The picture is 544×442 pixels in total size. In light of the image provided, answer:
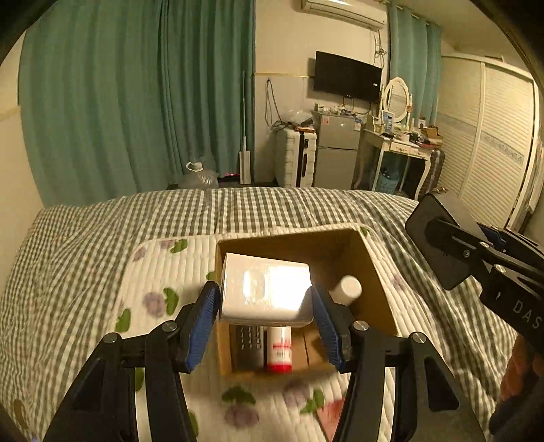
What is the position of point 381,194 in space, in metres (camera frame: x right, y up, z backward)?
(0.392, 0.129, -0.616)

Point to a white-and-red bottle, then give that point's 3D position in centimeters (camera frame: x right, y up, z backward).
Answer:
(279,350), at (2.1, -16.2, -25.5)

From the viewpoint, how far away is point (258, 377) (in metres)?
0.188

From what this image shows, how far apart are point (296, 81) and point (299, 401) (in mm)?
2190

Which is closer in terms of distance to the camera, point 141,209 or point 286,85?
point 141,209

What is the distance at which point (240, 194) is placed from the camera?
1.815 feet

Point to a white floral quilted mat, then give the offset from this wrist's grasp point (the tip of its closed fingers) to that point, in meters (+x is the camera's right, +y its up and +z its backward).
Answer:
(159,278), offset (-0.189, -0.049, -0.210)

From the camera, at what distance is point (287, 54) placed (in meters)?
1.431

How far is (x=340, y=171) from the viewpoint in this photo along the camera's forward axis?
1.799 m

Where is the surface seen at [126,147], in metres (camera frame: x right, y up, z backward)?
(-0.947, 0.584, -1.123)

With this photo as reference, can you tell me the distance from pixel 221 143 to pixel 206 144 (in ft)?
0.494

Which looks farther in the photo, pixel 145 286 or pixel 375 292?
pixel 145 286

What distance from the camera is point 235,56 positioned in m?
1.439

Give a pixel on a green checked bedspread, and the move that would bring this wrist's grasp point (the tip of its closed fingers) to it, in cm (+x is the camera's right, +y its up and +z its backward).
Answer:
(85, 244), offset (-42.0, 0.6, -22.5)

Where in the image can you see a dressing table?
(401, 146)

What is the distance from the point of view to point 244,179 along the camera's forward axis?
7.231 feet

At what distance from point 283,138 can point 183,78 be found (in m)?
1.179

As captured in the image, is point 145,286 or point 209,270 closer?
point 145,286

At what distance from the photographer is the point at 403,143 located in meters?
1.537

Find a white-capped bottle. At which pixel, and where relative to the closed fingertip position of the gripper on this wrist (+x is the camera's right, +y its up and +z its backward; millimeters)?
[346, 289], offset (111, -41, -128)

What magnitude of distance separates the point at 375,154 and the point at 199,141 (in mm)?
1798

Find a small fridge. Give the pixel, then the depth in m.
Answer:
(336, 153), 1.688 m

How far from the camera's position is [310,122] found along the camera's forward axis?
153.3 cm
